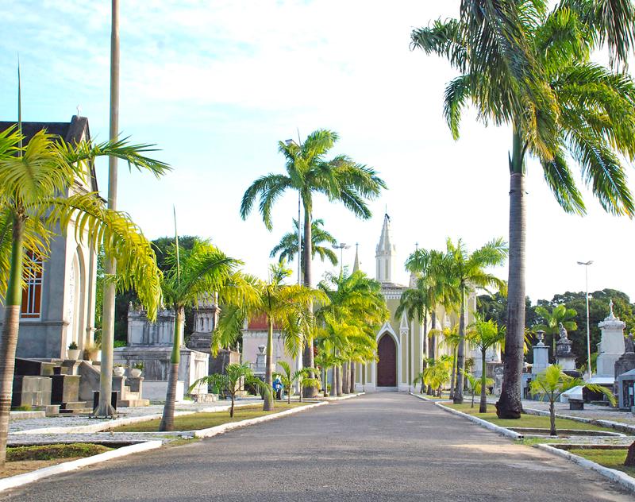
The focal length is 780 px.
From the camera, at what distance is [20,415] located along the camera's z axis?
18.2 m

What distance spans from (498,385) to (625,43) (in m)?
39.2

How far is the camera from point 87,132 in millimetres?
25844

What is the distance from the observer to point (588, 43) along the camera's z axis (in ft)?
62.4

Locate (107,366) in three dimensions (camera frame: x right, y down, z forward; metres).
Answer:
(-4.78, 2.63, 17.80)

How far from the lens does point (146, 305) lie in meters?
11.4

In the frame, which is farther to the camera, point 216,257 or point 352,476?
point 216,257

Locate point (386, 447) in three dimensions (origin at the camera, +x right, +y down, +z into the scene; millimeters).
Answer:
(1036, 2964, 11789)

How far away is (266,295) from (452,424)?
22.0 feet

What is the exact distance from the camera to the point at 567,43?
19.1m

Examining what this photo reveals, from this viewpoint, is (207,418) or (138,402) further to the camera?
(138,402)

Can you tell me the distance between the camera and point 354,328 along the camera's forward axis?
42469mm

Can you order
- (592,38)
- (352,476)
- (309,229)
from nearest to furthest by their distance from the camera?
(352,476) → (592,38) → (309,229)

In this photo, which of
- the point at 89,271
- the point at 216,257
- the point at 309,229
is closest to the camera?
the point at 216,257

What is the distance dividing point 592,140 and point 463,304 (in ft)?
50.1

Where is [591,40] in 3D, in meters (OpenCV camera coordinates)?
(6.48, -4.96, 18.47)

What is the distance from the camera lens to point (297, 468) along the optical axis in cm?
907

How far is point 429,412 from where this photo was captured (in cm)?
2653

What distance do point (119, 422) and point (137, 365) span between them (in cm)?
1466

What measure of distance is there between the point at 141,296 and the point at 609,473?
21.7ft

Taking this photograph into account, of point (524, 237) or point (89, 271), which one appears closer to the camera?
point (524, 237)

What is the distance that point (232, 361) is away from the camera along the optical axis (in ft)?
133

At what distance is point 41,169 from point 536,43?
14079 mm
